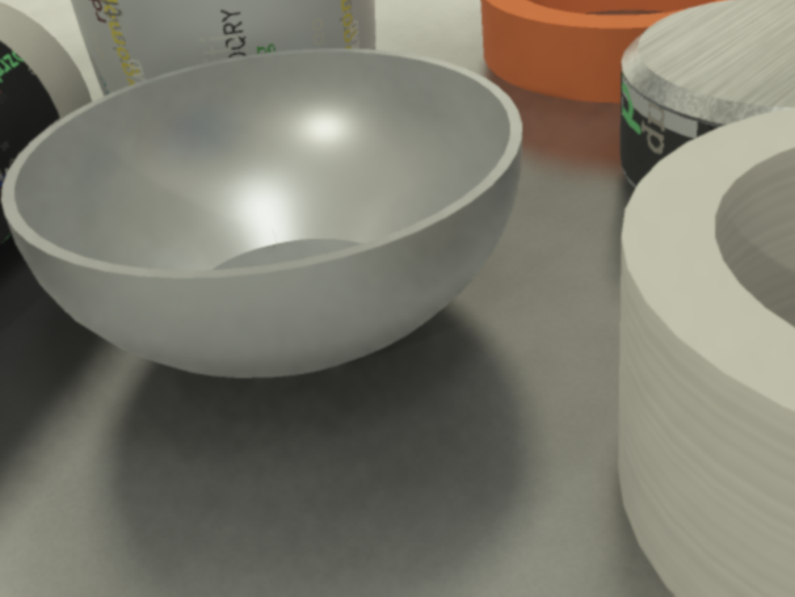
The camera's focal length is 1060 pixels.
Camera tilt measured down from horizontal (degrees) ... 33
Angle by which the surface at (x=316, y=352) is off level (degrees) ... 57
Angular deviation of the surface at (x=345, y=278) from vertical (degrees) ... 2
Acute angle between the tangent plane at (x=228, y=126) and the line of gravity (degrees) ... 19
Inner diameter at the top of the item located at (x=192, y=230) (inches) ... 3.9
